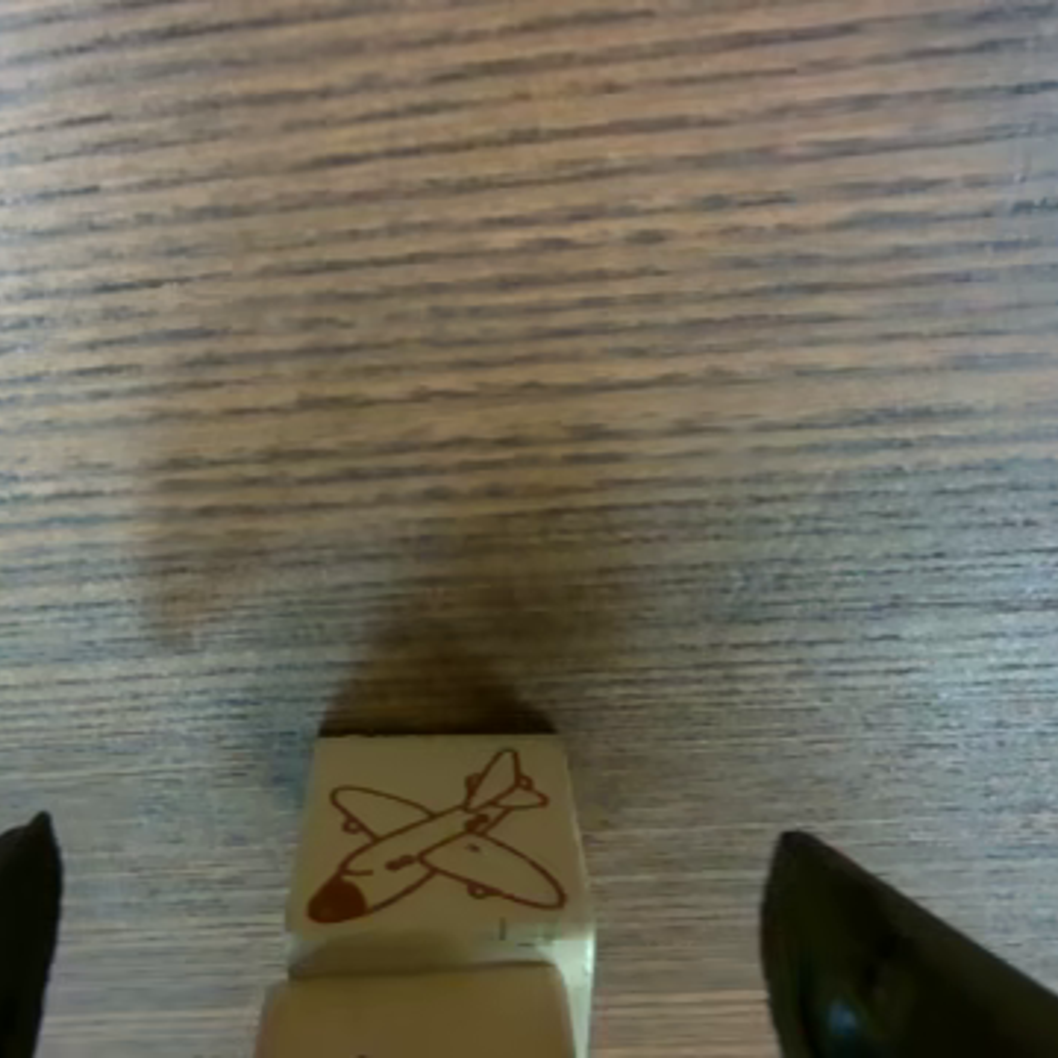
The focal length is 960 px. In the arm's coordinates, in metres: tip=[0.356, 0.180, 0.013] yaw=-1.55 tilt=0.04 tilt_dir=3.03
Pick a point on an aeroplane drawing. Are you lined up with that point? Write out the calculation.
Aeroplane drawing: at (430, 841)
Where the gripper would land: (409, 876)
Error right in the image: about 0.002 m
Error up in the image: about 0.000 m
Image right, in the arm's axes = (cos(yaw), sin(yaw)) = (cos(-1.55), sin(-1.55)) = (0.021, -1.000)
Image up, in the arm's axes = (-sin(yaw), cos(yaw)) = (1.000, 0.021)
Move = error right * image right + error up * image up = 0.002 * (0.021, -1.000) + 0.000 * (1.000, 0.021) = (0.000, -0.002) m
Target = tip + move = (0.356, 0.180) + (0.000, -0.002) = (0.356, 0.178) m
Distance to move = sqrt(0.000^2 + (-0.002)^2) = 0.002 m
Lined up (within 0.02 m)? 0.002 < 0.02, so yes
